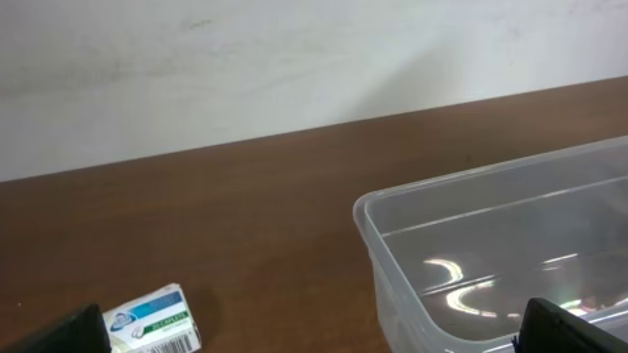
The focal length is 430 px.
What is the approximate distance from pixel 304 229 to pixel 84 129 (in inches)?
13.97

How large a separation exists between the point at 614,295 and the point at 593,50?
49.3cm

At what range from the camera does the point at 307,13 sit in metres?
0.555

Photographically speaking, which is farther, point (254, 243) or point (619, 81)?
point (619, 81)

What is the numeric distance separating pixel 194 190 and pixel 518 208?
35.5 cm

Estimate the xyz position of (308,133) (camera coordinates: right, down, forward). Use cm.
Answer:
(-0.8, -6.2, 61.8)

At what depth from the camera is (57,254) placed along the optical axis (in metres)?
0.428

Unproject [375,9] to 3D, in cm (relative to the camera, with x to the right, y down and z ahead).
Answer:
(8.3, -22.3, 56.8)

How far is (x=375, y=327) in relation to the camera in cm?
31.0

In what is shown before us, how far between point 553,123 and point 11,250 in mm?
662

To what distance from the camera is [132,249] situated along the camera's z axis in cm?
42.3

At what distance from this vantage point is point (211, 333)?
32.0 centimetres

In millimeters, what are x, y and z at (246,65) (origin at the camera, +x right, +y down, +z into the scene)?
(-90, -149, 571)

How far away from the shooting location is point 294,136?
0.614 m

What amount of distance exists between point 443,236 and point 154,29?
1.422ft

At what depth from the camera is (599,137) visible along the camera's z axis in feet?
1.695

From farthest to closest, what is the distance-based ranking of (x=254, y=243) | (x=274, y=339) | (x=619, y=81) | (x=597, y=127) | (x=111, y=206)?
(x=619, y=81) > (x=597, y=127) > (x=111, y=206) > (x=254, y=243) > (x=274, y=339)

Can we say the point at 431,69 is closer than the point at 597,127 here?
No

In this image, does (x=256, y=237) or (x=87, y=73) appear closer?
(x=256, y=237)

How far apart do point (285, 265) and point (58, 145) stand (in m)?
0.395

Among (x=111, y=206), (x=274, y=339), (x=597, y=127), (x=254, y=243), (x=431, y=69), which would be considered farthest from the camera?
(x=431, y=69)

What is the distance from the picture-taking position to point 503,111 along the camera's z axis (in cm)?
61.4

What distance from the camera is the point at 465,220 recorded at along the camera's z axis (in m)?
0.301
